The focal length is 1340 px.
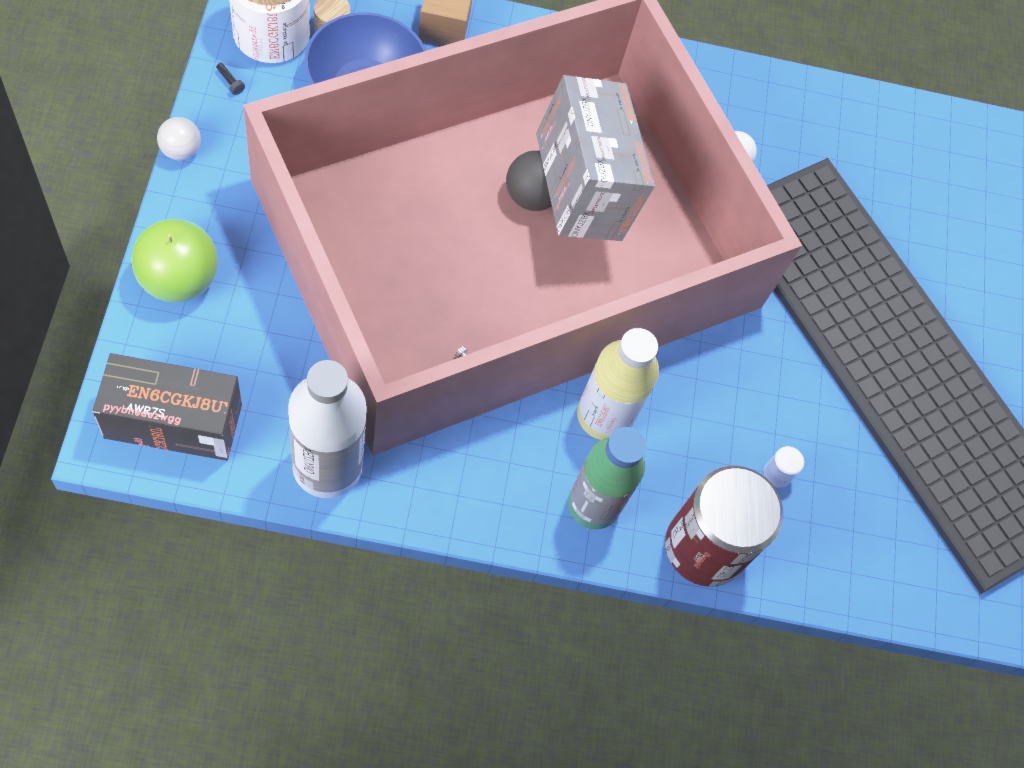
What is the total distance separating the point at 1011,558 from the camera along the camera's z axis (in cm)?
119.0

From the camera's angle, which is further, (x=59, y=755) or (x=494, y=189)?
(x=59, y=755)

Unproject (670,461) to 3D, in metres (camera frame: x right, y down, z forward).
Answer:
(0.142, 0.070, 1.205)

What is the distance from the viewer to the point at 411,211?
127.2 centimetres

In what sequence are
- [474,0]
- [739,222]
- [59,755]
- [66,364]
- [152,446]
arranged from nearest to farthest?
[152,446]
[739,222]
[474,0]
[59,755]
[66,364]

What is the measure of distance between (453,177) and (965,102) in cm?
55.5

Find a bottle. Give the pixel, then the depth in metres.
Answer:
[327,431], 1.025 metres

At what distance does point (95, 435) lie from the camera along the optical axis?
1148 mm

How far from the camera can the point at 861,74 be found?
249.5cm

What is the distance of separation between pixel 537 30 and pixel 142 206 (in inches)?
15.70

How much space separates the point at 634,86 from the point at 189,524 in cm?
102.3

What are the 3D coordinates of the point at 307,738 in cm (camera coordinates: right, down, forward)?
(-28.8, 50.0, 189.3)

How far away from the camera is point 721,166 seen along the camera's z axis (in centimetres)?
123.2

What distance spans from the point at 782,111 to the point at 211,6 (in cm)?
58.7

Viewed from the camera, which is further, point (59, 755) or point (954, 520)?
point (59, 755)

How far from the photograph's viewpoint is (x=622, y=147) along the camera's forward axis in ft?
3.852

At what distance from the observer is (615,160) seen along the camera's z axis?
3.811ft

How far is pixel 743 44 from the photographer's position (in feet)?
8.165
